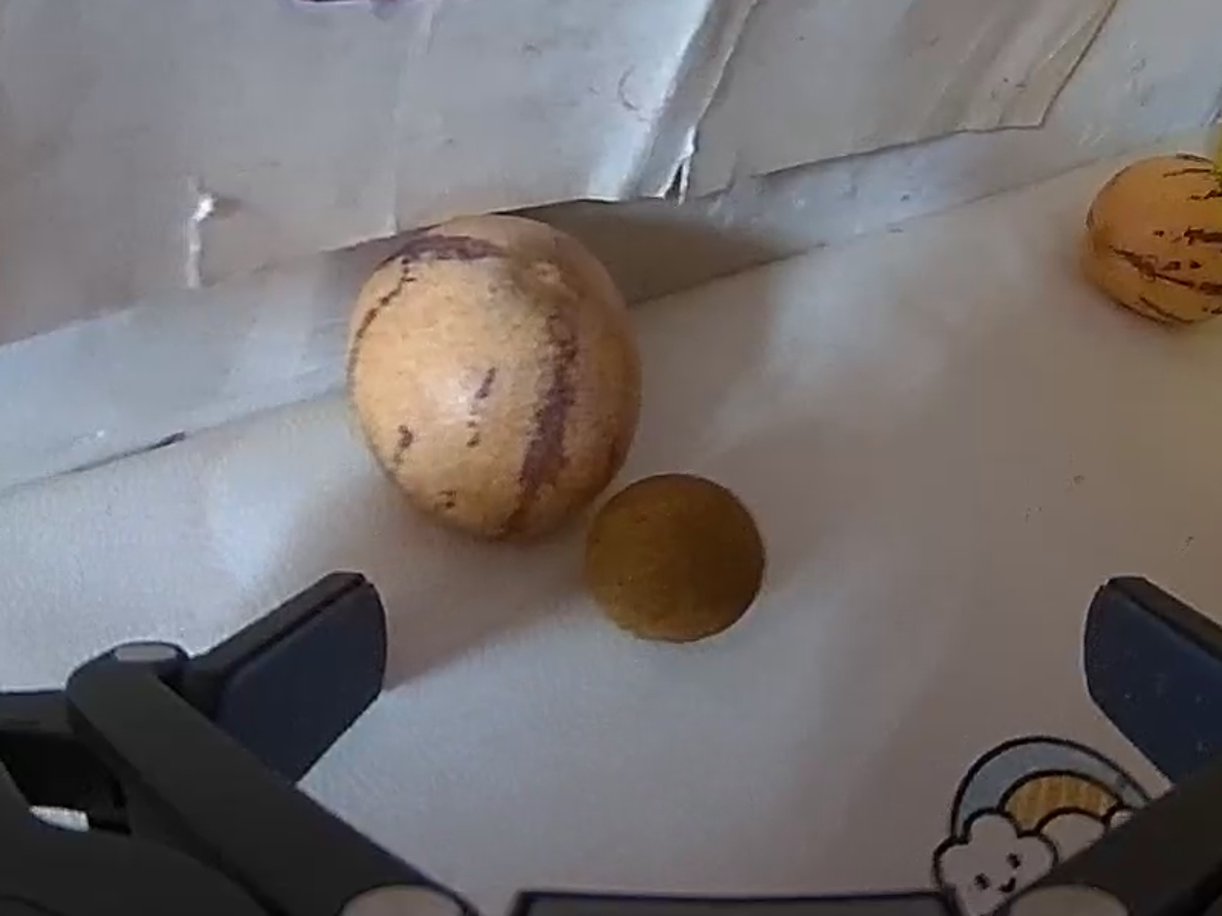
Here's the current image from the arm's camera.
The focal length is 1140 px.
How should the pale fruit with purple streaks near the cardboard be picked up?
Grip it gently around its sides so that its skin isn't bruised.
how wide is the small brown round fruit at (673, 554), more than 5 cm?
No
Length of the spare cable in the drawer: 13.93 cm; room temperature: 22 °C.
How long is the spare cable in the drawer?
13.93 cm
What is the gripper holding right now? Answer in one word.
Nothing
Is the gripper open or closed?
The gripper is open, with its two fingers spread wide apart.
